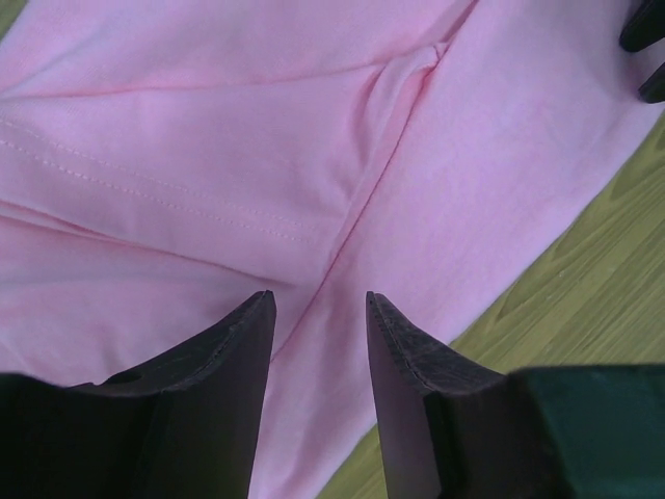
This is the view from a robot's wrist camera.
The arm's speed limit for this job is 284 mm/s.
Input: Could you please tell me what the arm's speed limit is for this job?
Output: 284 mm/s
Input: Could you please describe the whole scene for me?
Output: A pink cloth with folds and a stitched hem lies across a greenish-brown surface that looks like wood. Two dark gripper fingers reach in from the bottom of the view, and parts of something black show at the upper right edge.
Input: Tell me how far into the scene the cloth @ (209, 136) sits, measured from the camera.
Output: The camera is separated from the cloth @ (209, 136) by 0.14 m.
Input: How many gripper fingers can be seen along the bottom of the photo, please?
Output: There are two gripper fingers along the bottom.
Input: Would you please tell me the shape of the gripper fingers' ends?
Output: Tapered and pointed
